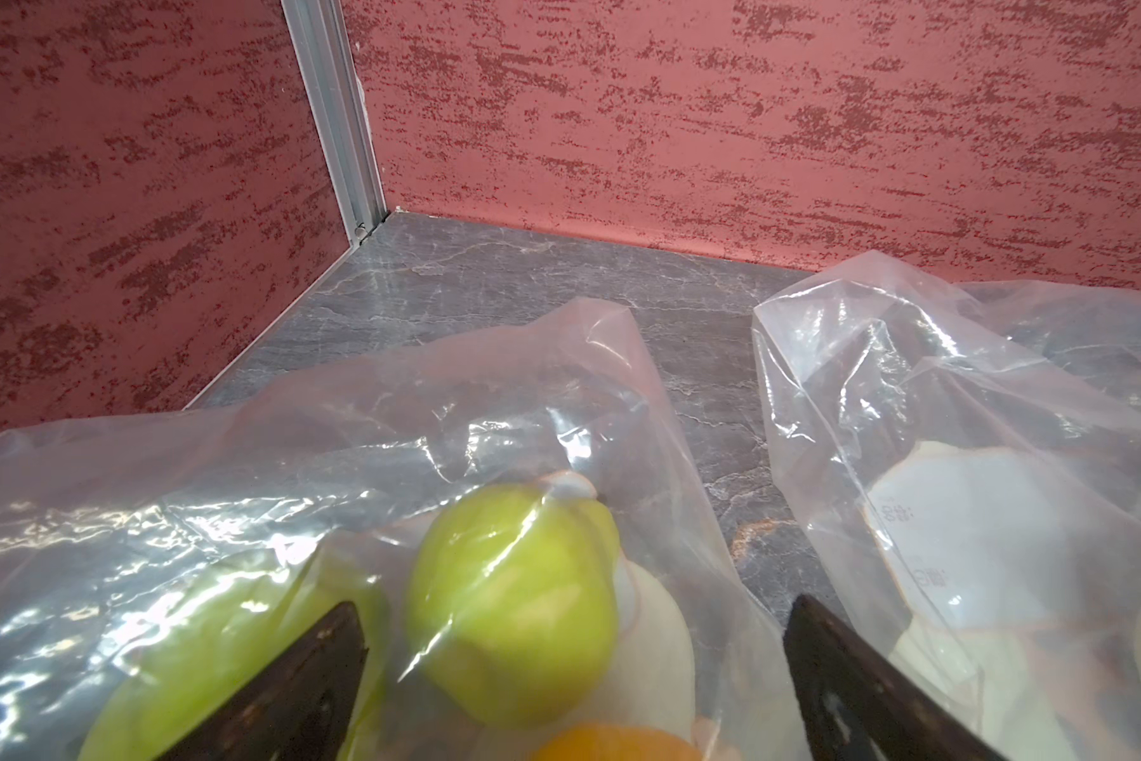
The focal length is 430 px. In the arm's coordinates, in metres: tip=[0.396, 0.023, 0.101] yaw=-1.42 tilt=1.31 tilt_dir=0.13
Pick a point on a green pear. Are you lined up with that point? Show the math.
Green pear: pixel (510, 607)
Where the gripper would land if lowered vertically: (562, 687)
Offset right in the picture ≈ -0.017 m
Offset up in the picture ≈ 0.016 m
Picture right, in the arm's axes = (cos(yaw), sin(yaw)) = (cos(-1.42), sin(-1.42)) = (0.150, -0.989)
Picture up, in the arm's axes = (-sin(yaw), cos(yaw)) = (0.989, 0.150)
Move = offset right × picture right + offset up × picture up = -0.017 × (0.150, -0.989) + 0.016 × (0.989, 0.150) = (0.013, 0.019) m
Goal = tip + move = (0.396, 0.023) + (0.013, 0.019) = (0.409, 0.042) m
Length of the move = √(0.013² + 0.019²) = 0.023 m
Lined up (within 0.02 m)? 0.023 ≥ 0.02, so no
